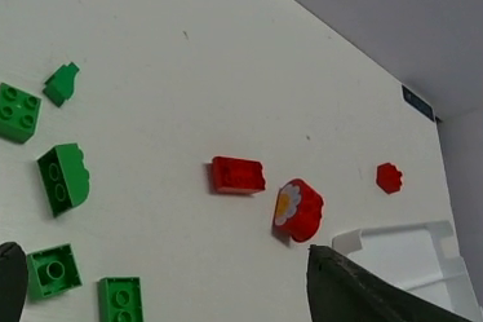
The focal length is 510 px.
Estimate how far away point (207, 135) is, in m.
0.518
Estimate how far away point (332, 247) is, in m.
0.604
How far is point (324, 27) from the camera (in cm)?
74.4
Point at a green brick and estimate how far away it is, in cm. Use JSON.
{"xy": [122, 311], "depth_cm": 38.6}
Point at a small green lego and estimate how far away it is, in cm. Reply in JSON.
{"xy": [53, 268], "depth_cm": 36.0}
